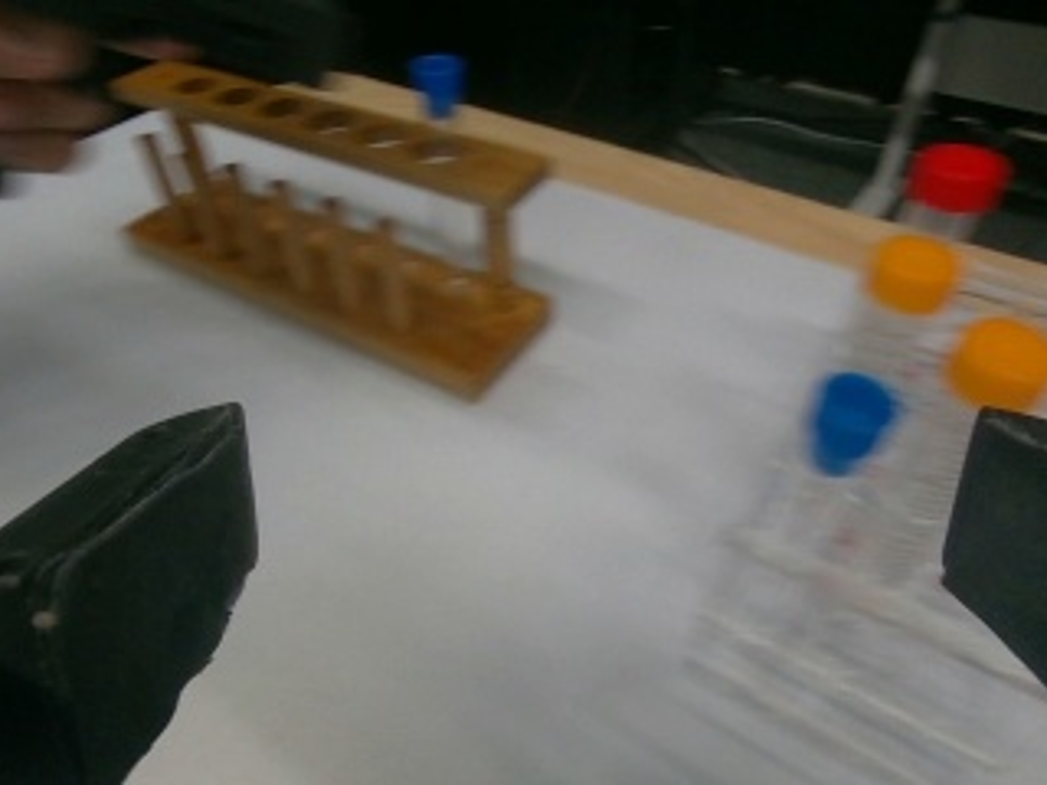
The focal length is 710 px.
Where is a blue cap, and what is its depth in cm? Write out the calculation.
Location: (855, 403)
Edges: (818, 466), (872, 380)
Span in the image = sqrt((872 - 818)^2 + (466 - 380)^2) = 102 px
Actual span ≈ 2.1 cm
Distance = focal length * actual span / span in the image = 710 * 2.1 / 102 = 14.6 cm
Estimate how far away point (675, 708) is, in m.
0.216
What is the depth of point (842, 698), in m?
0.208
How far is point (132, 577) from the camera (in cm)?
6.3
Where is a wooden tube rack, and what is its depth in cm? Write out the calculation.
Location: (443, 318)
Edges: (298, 319), (357, 108)
Span in the image = sqrt((357 - 298)^2 + (319 - 108)^2) = 219 px
Actual span ≈ 10.1 cm
Distance = focal length * actual span / span in the image = 710 * 10.1 / 219 = 32.7 cm
